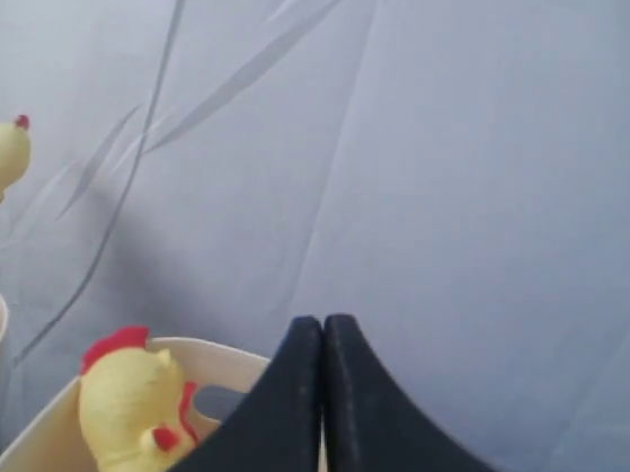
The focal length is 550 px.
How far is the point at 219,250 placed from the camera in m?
0.46

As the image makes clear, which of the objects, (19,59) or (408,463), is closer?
(408,463)

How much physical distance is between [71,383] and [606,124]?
13.62 inches

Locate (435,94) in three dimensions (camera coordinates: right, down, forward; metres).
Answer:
(0.081, -0.096, 0.369)

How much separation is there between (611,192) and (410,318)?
0.17 meters

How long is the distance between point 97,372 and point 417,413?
0.786ft

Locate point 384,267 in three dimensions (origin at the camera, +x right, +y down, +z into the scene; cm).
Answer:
(5.5, 2.5, 43.5)

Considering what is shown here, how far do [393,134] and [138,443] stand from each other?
0.813ft

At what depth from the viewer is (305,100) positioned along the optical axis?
1.285 ft

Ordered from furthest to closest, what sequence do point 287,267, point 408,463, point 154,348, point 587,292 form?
point 287,267 → point 587,292 → point 154,348 → point 408,463

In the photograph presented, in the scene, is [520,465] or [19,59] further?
[520,465]

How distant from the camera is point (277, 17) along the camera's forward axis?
0.37 m

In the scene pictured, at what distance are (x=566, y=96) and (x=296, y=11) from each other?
0.603 feet

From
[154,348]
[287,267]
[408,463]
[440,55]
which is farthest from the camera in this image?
[287,267]

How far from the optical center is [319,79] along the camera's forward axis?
383 mm

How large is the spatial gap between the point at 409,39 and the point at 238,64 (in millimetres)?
122

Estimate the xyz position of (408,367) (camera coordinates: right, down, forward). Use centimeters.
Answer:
(7.8, 11.0, 47.0)

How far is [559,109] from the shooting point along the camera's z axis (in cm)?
35.6

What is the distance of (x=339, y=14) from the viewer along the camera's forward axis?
361 mm

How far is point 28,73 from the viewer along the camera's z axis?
1.434 ft

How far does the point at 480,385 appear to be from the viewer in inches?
18.20

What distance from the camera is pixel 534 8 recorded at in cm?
33.4
